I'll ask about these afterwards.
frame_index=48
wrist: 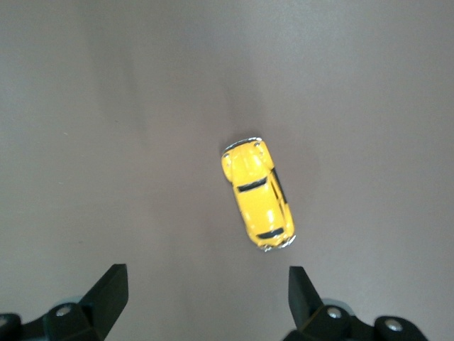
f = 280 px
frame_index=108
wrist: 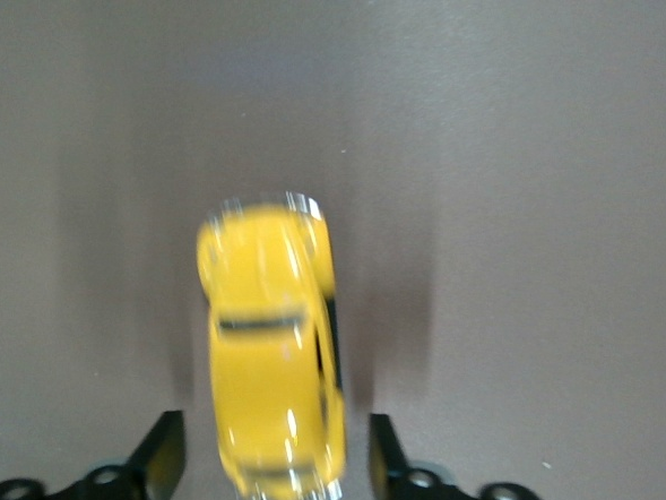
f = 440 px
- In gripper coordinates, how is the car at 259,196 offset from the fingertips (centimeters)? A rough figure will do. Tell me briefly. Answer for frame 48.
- 4 cm to the right, 3 cm up and 8 cm forward, gripper frame.
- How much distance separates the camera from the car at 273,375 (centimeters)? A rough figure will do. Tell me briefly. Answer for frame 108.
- Roughly 12 cm from the viewpoint.
